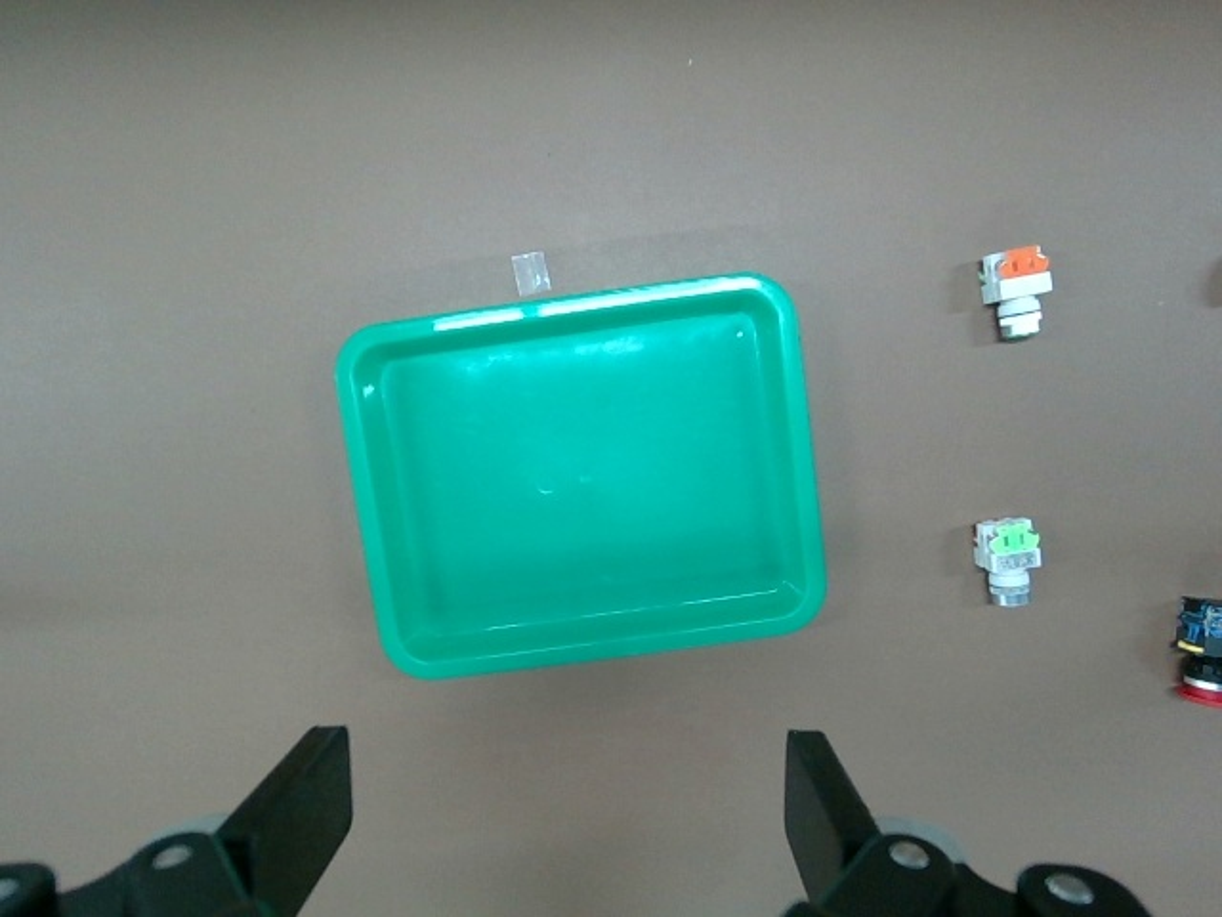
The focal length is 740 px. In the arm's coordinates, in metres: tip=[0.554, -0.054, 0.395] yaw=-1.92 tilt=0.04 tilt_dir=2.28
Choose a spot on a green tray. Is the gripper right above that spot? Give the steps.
Green tray: pixel (583, 469)
Where the gripper would land: (613, 485)
Gap right in the picture ≈ -0.023 m
Gap up in the picture ≈ 0.013 m
Picture right, in the arm's axes = (cos(yaw), sin(yaw)) = (cos(-1.92), sin(-1.92)) = (-0.342, -0.940)
Picture up, in the arm's axes = (-sin(yaw), cos(yaw)) = (0.940, -0.342)
Move = gap right * picture right + gap up * picture up = -0.023 * (-0.342, -0.940) + 0.013 * (0.940, -0.342) = (0.020, 0.017) m
Goal = tip + move = (0.554, -0.054) + (0.020, 0.017) = (0.574, -0.037) m
Distance to move = sqrt(0.020^2 + 0.017^2) = 0.026 m
Lined up (within 0.02 m)? 0.026 >= 0.02, so no
